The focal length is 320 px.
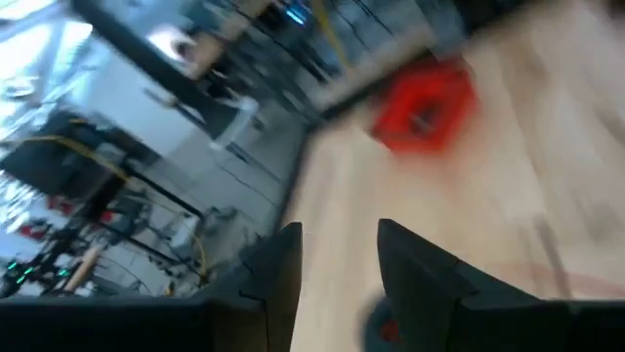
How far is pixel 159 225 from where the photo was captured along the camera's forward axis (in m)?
3.270

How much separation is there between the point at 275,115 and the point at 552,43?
3317 mm

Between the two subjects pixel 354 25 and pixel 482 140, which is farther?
pixel 354 25

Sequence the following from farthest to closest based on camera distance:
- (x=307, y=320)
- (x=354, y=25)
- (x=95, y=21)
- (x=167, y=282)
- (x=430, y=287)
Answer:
(x=167, y=282), (x=354, y=25), (x=95, y=21), (x=307, y=320), (x=430, y=287)

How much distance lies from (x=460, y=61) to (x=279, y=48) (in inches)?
84.19

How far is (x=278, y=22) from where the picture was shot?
2.425 m

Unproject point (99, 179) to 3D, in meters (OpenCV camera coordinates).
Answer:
(-1.564, 0.002, 2.271)

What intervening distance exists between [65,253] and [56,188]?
18.06 inches

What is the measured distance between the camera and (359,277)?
1.165 ft

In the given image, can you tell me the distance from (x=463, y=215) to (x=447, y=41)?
1.040 feet

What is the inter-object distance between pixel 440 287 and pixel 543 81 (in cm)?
37.8

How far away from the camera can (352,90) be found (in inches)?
25.70

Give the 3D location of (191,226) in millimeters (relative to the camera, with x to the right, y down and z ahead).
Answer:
(-1078, 413, 2763)

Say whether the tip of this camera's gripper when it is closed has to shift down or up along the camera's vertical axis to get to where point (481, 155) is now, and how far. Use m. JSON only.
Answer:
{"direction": "up", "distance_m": 0.044}

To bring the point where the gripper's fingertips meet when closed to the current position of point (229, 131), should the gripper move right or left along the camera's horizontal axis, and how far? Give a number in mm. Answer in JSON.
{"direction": "left", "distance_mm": 502}

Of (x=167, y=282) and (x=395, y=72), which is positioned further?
(x=167, y=282)

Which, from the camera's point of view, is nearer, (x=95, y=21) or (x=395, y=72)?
(x=395, y=72)

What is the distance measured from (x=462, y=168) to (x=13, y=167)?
104.44 inches

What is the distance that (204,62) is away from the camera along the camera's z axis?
94.69 inches

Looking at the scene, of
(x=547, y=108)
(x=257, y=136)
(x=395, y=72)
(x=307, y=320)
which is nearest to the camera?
(x=547, y=108)

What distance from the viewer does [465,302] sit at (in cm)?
5.7

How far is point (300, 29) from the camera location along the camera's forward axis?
228.9 cm

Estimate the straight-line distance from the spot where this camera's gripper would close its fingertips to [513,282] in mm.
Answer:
206

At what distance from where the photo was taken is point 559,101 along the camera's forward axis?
0.313 m

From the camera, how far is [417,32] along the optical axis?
2.038ft

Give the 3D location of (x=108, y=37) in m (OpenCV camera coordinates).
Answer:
(-1.022, -0.701, 1.551)

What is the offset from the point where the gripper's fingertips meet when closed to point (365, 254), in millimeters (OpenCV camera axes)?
(49, 69, 260)
